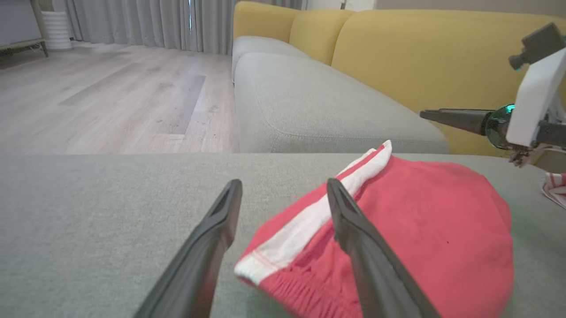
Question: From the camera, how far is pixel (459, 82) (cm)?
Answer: Somewhere near 62 cm.

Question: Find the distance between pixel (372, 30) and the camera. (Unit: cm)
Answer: 103 cm or so.

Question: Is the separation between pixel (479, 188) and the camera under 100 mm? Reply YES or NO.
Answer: NO

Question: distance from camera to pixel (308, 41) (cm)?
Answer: I'd say 176 cm.

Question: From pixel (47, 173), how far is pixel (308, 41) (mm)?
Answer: Estimated: 1919 mm.

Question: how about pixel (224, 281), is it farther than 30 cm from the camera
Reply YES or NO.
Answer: NO

